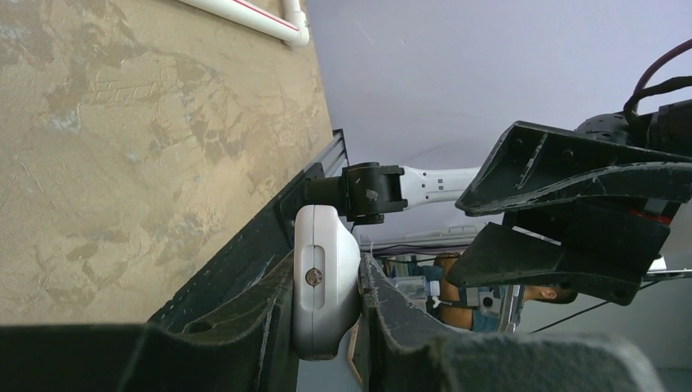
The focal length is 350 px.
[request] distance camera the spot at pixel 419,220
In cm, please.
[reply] 85.5 cm from the camera.
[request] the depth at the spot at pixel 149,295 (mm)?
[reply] Roughly 252 mm from the viewpoint.
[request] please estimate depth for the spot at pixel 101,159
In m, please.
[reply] About 0.226 m.
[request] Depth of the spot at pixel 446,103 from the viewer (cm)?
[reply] Estimated at 73.5 cm.
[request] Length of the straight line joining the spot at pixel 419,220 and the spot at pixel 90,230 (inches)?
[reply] The distance is about 28.4 in.
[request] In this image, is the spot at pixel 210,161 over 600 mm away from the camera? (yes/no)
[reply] No
